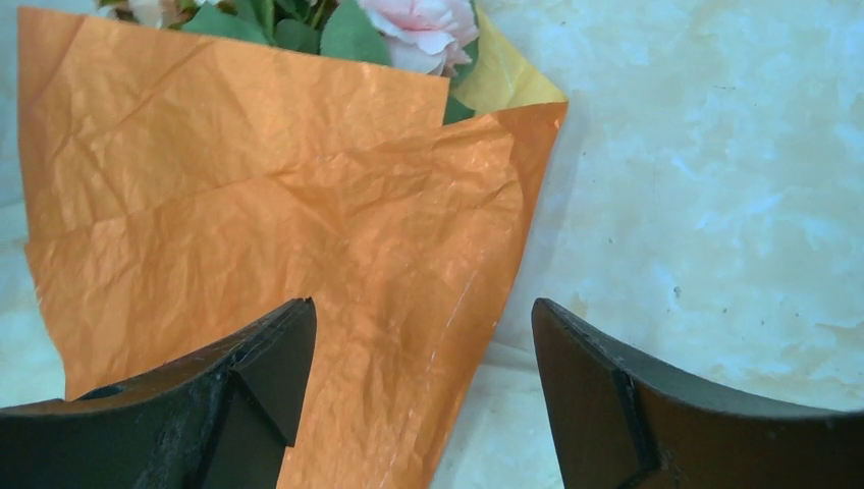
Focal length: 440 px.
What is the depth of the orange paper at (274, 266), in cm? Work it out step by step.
Physical size ≈ 25.8 cm
Edge pixels: (31, 223), (503, 308)
Size in pixels = √((503 - 31)² + (308 - 223)²) = 480 px
Depth = focal length · physical size / size in pixels = 440 · 25.8 / 480 = 23.6 cm
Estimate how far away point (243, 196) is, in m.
0.229
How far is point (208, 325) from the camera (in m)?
0.234
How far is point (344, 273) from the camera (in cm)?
22.6
